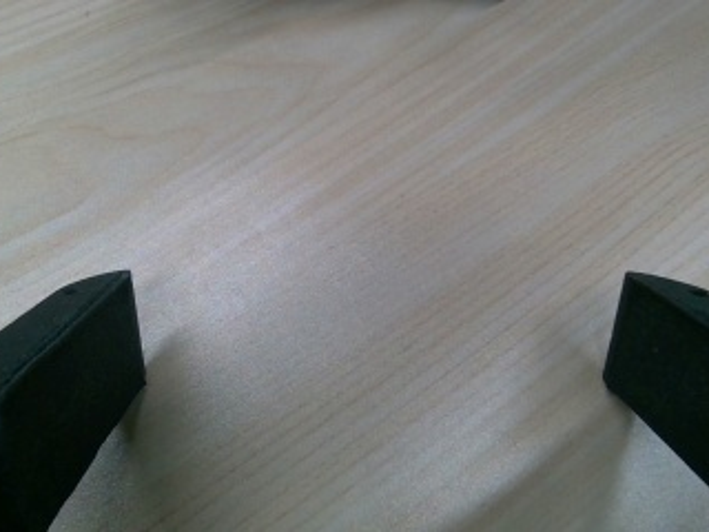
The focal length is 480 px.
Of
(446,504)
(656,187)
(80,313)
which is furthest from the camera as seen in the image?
(656,187)

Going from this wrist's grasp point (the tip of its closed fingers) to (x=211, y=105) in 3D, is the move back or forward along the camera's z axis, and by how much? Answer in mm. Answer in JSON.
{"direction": "forward", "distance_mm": 35}

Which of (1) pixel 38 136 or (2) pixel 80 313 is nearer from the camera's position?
(2) pixel 80 313

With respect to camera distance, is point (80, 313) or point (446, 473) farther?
point (446, 473)

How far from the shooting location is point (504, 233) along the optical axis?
134 mm

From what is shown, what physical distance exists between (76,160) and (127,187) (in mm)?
20

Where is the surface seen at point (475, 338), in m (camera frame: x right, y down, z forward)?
(0.029, 0.018, 0.119)

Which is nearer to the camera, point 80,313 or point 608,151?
point 80,313

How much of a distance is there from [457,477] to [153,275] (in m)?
0.09

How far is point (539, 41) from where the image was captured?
17.1 cm

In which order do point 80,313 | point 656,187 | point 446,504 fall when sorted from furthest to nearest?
1. point 656,187
2. point 446,504
3. point 80,313

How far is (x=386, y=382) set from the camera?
11.4 cm

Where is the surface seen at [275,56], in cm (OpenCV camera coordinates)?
(-2.7, -7.1, 16.1)

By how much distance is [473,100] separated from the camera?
156 mm

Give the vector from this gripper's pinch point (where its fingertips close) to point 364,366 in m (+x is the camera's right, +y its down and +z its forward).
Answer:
(-0.002, 0.017, 0.001)

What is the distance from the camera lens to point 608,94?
0.526ft

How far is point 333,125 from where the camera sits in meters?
0.15

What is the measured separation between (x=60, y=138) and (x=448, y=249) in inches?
4.70

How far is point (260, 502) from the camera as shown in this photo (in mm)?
102

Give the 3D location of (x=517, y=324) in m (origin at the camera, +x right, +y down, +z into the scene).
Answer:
(0.040, 0.015, 0.121)

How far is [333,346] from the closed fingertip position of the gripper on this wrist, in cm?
1.5

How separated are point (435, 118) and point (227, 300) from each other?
0.279ft

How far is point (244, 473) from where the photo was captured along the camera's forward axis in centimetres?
10.5

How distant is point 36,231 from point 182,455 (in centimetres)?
7.3

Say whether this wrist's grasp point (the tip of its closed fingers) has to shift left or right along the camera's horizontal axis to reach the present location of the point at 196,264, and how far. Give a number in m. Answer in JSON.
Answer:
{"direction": "left", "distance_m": 0.045}

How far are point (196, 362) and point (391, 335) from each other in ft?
0.16

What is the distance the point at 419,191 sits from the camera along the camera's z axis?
0.14m
